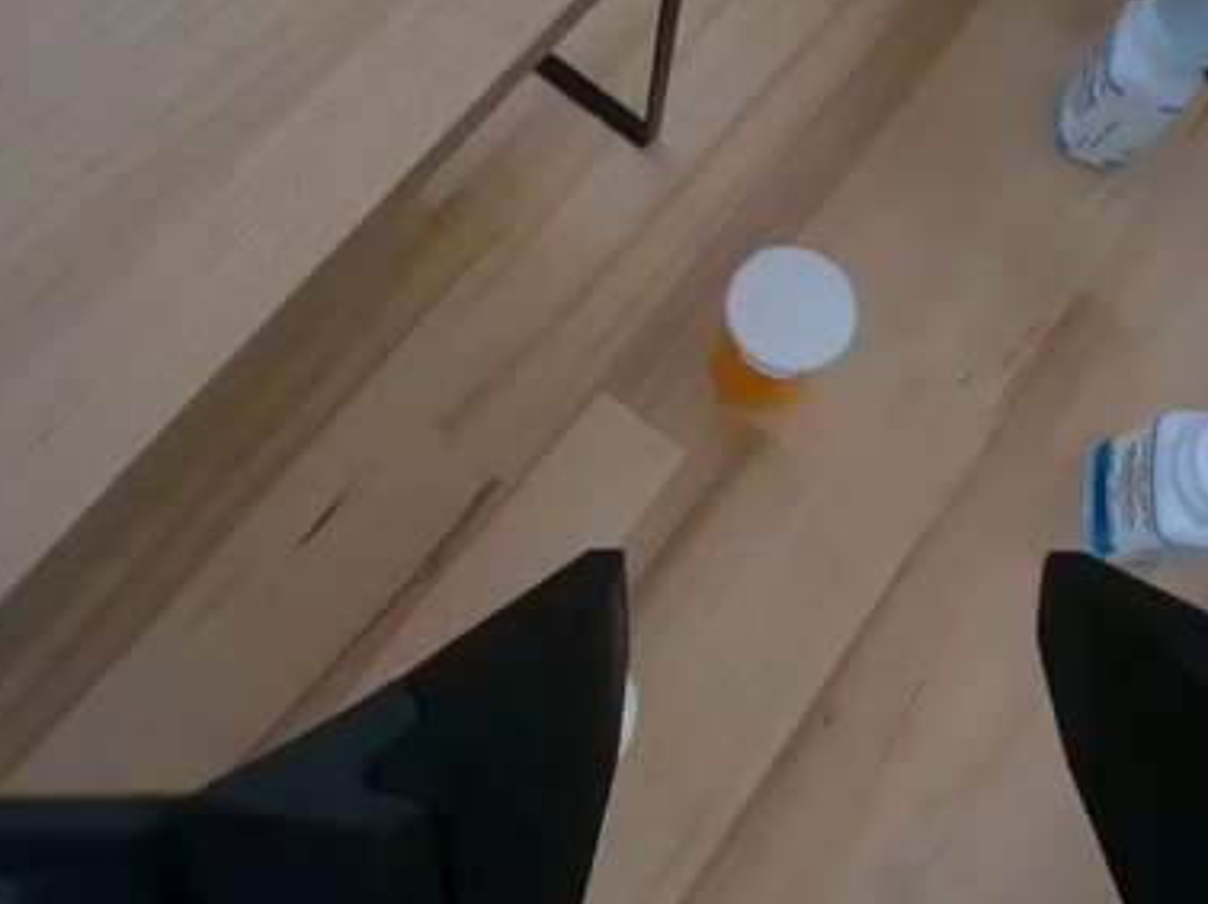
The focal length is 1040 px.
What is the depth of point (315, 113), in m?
0.258
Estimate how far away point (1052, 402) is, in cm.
43.4
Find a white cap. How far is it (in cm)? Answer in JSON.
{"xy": [793, 309], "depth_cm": 35.2}
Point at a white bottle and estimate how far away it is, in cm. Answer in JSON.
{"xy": [1190, 479], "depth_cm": 35.2}
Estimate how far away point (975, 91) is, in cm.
46.4
